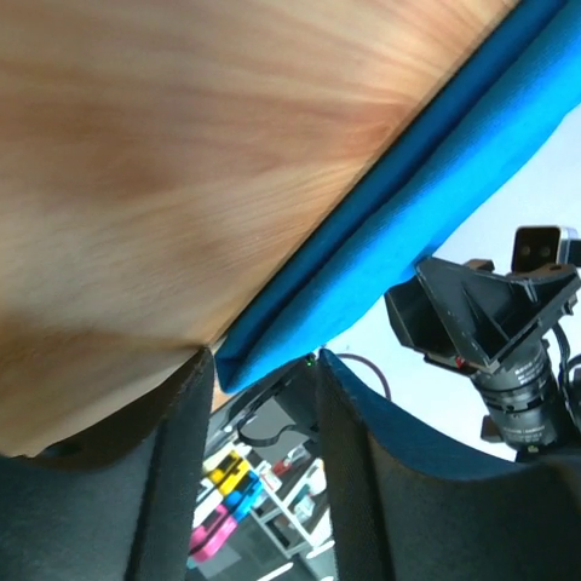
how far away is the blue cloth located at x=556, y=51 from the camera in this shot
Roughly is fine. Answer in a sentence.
Measured from the camera, the blue cloth located at x=556, y=51 is 10 centimetres away.
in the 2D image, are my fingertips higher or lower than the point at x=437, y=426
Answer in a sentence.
The fingertips are higher in the 2D image.
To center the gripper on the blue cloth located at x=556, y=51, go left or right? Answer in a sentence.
The lateral correction needed for the blue cloth located at x=556, y=51 is to the right.
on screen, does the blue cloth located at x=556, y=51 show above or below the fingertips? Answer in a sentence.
The blue cloth located at x=556, y=51 appears above the fingertips in the camera image.
